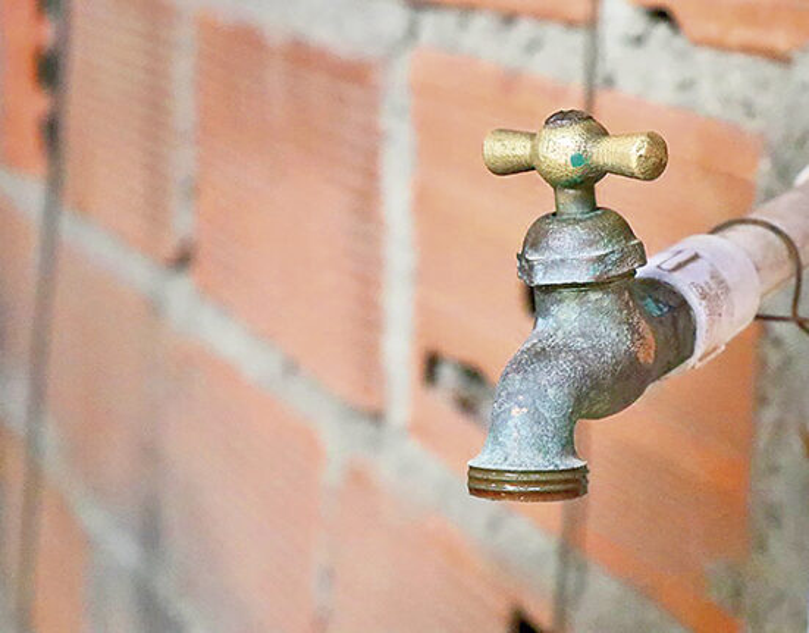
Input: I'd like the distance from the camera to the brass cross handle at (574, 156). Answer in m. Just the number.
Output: 0.59
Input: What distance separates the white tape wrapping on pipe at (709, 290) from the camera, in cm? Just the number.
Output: 62
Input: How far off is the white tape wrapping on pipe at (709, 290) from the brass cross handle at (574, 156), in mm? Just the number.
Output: 60
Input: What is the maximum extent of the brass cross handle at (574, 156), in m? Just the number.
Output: 0.04
